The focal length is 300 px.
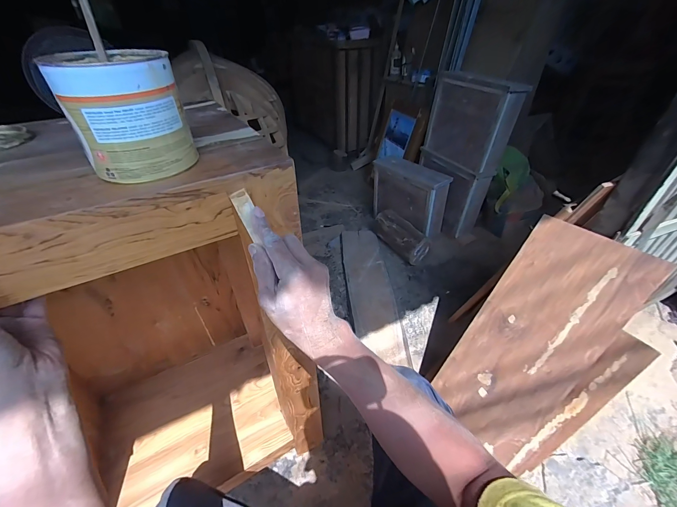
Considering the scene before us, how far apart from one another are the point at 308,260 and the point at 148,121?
0.204m

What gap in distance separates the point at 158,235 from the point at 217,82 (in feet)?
3.669

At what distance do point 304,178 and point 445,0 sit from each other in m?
1.257

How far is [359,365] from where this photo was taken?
13.15 inches

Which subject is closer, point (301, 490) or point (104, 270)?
point (104, 270)

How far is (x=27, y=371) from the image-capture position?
10.31 inches

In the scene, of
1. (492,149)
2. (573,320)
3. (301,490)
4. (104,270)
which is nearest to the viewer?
(104,270)

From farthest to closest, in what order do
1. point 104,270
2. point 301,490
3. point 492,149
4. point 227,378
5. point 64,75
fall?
point 492,149 > point 227,378 > point 301,490 > point 104,270 > point 64,75

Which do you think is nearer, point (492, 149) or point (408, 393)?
point (408, 393)

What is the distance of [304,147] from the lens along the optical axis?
2.457m

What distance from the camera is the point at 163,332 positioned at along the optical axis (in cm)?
82.0

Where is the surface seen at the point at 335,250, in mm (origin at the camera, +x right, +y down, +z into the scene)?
(-14, -14, 1532)

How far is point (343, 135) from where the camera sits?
7.522 feet

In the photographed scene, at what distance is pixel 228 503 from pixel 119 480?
35.5cm

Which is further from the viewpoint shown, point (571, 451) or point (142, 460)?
point (571, 451)

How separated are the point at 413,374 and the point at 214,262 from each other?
577mm

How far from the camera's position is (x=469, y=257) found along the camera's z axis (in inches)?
62.14

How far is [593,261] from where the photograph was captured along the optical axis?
0.665 m

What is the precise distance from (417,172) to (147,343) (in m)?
1.287

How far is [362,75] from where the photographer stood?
2073 mm

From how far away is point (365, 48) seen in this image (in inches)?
77.87

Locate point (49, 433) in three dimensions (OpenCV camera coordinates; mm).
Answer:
(-255, 159, 262)

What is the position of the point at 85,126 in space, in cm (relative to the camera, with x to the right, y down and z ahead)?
(-23.1, -11.6, 27.1)
